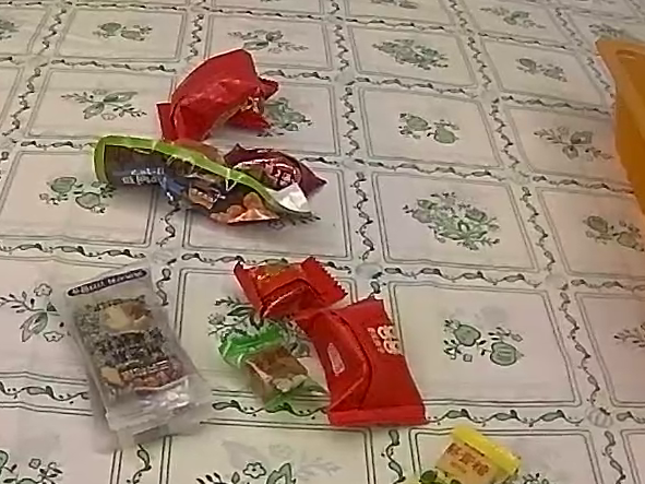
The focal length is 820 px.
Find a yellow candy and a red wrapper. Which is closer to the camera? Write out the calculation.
Yellow candy: pixel (467, 473), depth ≈ 31.3 cm
Red wrapper: pixel (215, 95), depth ≈ 44.5 cm
Compare the depths: 31.3 < 44.5
Closer to the camera: yellow candy
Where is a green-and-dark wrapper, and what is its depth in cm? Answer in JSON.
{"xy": [191, 174], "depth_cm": 40.1}
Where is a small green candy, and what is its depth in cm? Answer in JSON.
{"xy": [270, 363], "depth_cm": 33.9}
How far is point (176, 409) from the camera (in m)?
0.316
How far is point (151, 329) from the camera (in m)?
0.336
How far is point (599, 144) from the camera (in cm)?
51.0
